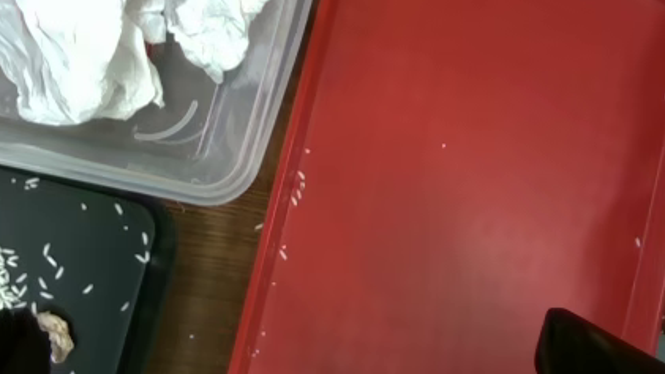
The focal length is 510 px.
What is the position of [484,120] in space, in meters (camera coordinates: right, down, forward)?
(0.098, -0.044, 0.341)

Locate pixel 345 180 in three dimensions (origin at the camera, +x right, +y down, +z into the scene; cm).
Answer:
(0.7, -0.4, 31.0)

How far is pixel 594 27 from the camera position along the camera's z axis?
0.367 meters

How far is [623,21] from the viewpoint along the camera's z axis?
375mm

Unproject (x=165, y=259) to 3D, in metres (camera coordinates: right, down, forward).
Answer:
(-0.092, 0.040, 0.277)

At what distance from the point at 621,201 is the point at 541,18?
14.5 cm

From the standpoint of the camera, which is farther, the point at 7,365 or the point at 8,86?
the point at 8,86

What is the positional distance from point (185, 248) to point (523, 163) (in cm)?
22.7

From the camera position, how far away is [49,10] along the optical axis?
0.213 m

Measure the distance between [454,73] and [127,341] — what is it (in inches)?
9.90

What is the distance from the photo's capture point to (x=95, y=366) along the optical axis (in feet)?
0.881

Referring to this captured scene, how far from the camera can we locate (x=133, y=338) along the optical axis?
27.4 cm

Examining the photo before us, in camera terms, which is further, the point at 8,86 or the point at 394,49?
the point at 394,49

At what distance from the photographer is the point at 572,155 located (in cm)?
36.7

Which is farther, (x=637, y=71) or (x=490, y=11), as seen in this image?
(x=637, y=71)

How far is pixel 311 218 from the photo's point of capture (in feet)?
1.000

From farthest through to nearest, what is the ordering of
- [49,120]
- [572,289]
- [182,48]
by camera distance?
[572,289] > [182,48] > [49,120]

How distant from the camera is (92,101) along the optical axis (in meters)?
0.228

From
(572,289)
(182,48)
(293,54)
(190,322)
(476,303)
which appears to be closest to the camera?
(293,54)

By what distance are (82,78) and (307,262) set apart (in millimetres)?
159

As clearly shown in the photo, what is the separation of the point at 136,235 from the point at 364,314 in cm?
14.3

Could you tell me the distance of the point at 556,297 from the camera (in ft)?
1.213

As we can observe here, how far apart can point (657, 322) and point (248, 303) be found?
29.4 centimetres
